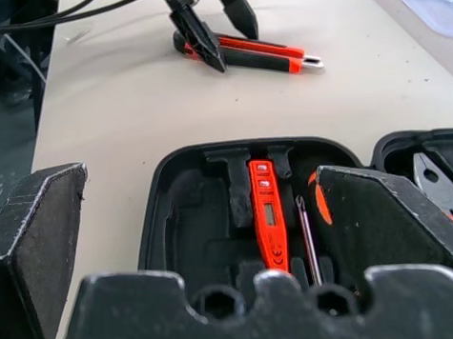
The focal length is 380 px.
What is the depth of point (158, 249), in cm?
22.5
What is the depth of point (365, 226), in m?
0.08
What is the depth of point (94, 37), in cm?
44.4
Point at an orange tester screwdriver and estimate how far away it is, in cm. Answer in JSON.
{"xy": [267, 224], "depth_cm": 23.0}
